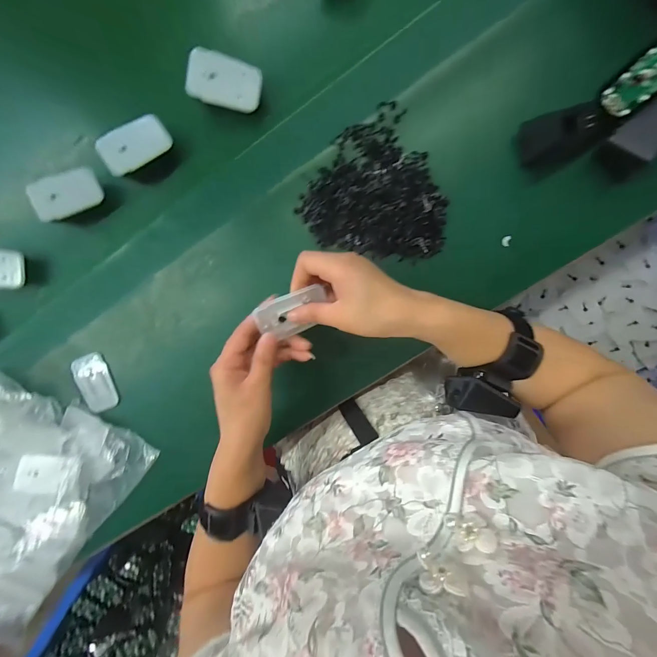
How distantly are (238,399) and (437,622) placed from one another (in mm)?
192

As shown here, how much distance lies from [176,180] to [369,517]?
38.8cm

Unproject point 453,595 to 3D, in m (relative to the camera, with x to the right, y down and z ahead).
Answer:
(0.062, 0.132, 0.151)

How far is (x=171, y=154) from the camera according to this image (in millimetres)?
339

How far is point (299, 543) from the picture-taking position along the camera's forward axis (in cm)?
21.7

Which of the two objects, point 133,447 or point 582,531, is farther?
point 133,447

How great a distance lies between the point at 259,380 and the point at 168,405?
0.219 metres

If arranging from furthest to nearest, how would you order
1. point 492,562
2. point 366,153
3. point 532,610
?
point 366,153, point 492,562, point 532,610

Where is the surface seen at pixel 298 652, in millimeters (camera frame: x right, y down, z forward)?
(-15, 163, 153)

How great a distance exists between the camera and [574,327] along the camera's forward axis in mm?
565

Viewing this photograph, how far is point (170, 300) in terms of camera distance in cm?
35.5

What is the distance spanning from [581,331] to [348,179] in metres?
0.532

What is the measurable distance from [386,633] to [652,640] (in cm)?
10.2

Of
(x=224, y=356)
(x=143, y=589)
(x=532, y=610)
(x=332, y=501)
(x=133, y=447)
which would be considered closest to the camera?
(x=532, y=610)

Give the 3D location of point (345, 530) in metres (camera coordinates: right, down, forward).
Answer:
(0.012, 0.140, 0.211)

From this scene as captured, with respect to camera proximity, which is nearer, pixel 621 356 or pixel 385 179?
pixel 385 179

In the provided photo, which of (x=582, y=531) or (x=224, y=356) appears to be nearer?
(x=582, y=531)

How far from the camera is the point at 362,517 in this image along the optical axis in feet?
0.687

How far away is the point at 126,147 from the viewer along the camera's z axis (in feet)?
1.018

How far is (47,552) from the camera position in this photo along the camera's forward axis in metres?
0.371

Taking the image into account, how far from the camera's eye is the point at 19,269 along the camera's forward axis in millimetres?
353

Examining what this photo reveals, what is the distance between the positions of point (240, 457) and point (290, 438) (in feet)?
0.770

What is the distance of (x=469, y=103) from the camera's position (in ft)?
1.035
